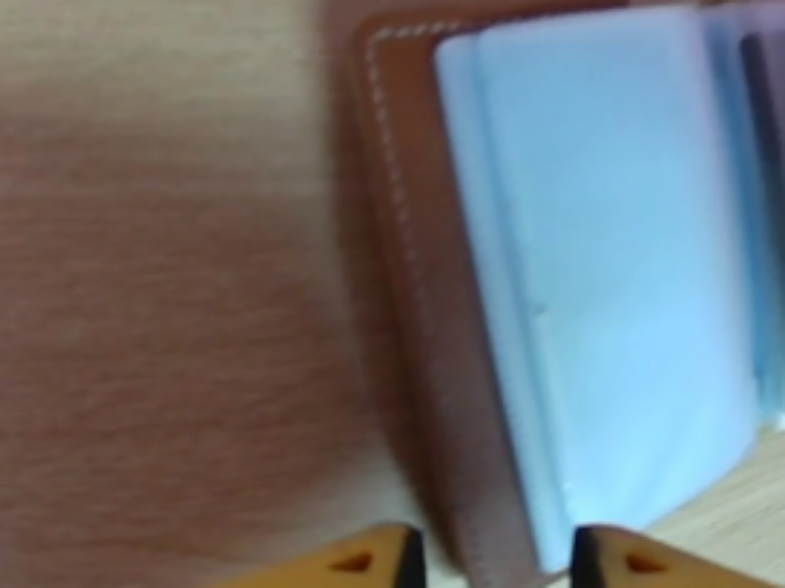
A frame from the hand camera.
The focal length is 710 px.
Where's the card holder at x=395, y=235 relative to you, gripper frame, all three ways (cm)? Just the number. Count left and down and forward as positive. (1.5, -3.3, 3.3)
